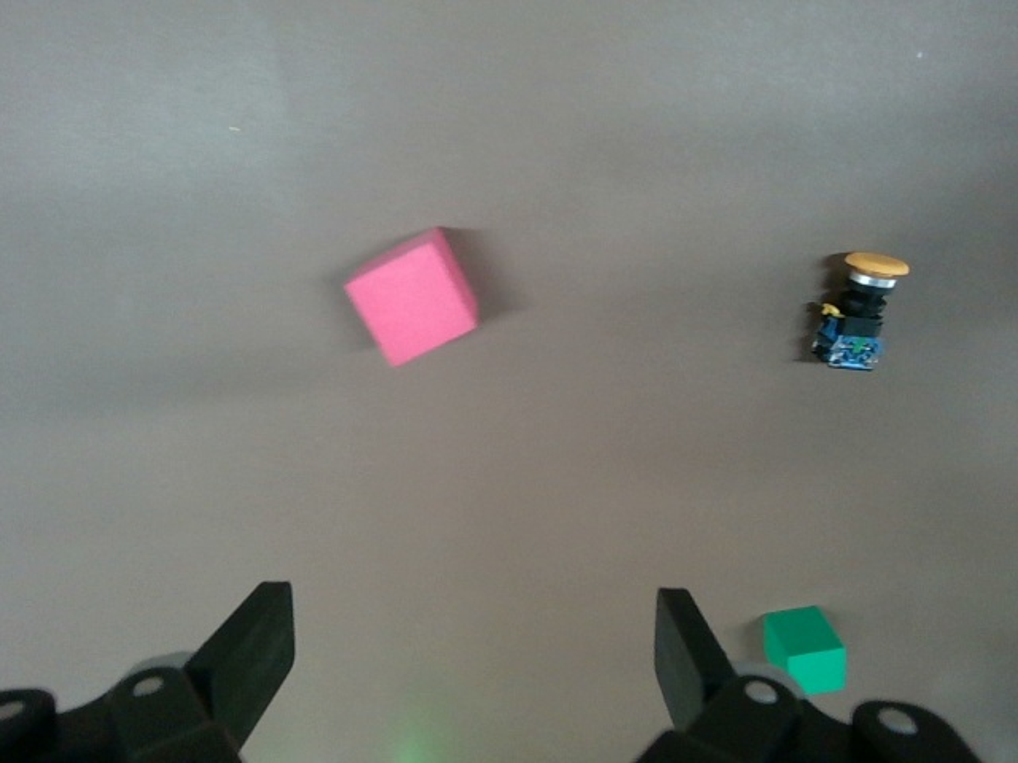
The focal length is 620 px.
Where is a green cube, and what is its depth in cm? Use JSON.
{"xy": [804, 644], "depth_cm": 52.3}
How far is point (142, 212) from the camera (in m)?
0.40
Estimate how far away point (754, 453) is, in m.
0.49
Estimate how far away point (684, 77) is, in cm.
38.4
